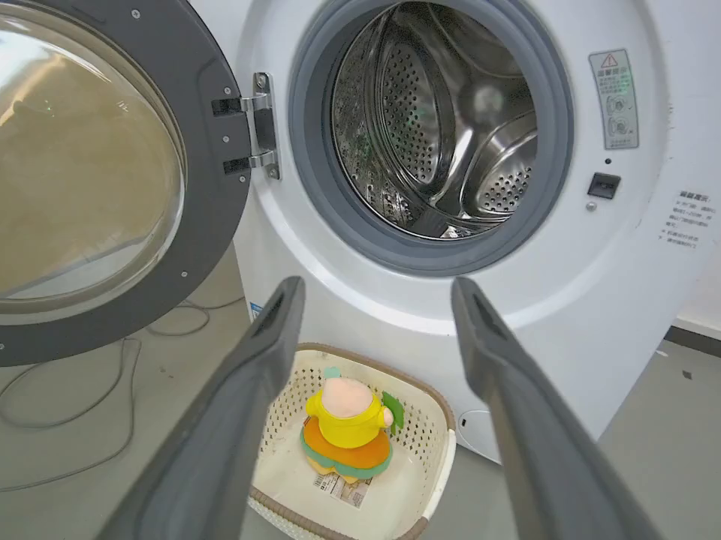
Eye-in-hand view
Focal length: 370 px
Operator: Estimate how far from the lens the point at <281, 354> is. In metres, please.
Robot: Estimated at 0.09 m.
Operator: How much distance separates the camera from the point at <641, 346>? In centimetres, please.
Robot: Roughly 36 cm from the viewpoint.
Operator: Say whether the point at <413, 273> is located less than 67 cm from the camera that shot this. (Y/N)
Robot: Y
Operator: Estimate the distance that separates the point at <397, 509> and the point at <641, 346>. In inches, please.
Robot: It's about 16 in.
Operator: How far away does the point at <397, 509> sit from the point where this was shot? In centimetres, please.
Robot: Roughly 53 cm from the viewpoint.
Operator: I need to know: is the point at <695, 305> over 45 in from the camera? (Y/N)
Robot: N
